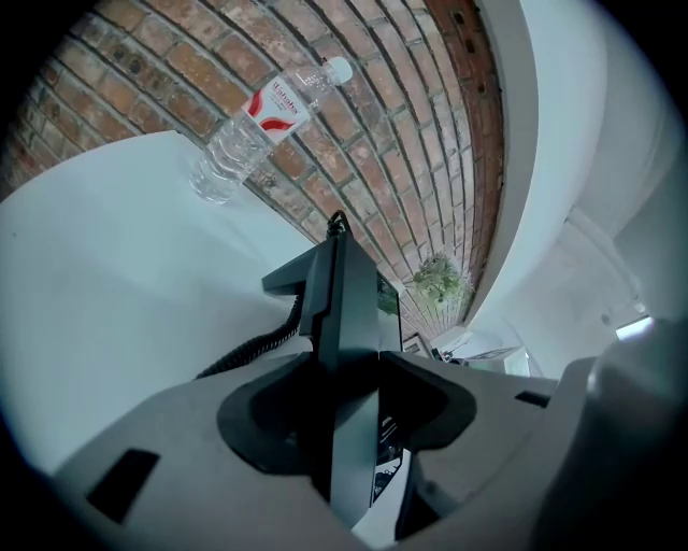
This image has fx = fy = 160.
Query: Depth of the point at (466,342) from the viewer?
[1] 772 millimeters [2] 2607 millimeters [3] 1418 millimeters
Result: 2
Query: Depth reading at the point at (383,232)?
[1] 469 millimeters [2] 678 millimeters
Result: 1
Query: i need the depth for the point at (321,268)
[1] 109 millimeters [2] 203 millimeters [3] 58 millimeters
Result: 1
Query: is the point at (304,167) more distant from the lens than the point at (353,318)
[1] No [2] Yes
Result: 2
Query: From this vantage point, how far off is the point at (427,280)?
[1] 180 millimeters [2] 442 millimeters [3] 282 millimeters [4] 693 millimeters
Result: 2
